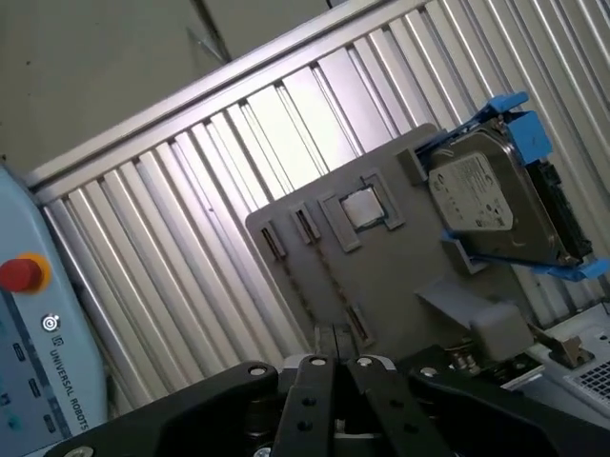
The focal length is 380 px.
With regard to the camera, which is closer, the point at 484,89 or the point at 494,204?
the point at 494,204

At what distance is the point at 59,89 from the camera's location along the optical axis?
42.69 inches

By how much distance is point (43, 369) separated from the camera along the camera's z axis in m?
0.34

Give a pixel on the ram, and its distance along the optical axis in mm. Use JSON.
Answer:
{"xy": [331, 276], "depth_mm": 361}

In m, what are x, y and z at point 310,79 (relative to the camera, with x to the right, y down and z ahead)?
(0.004, -0.149, 0.365)

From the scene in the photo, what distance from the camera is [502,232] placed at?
10.54 inches

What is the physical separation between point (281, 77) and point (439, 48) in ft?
0.52

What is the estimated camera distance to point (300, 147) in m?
0.37

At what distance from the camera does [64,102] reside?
1.09 m

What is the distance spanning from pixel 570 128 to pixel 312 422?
1.357 ft

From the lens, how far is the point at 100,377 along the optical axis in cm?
34.8

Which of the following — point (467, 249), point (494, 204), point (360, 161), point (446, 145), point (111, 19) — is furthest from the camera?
point (111, 19)

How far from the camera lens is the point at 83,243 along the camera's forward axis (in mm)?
371

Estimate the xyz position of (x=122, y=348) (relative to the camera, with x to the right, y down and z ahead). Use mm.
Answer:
(-184, 117, 376)

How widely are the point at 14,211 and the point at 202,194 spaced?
166 millimetres

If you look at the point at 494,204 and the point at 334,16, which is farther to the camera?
the point at 334,16

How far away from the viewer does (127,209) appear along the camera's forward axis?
0.37 metres

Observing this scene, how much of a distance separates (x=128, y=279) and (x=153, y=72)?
3.006 feet
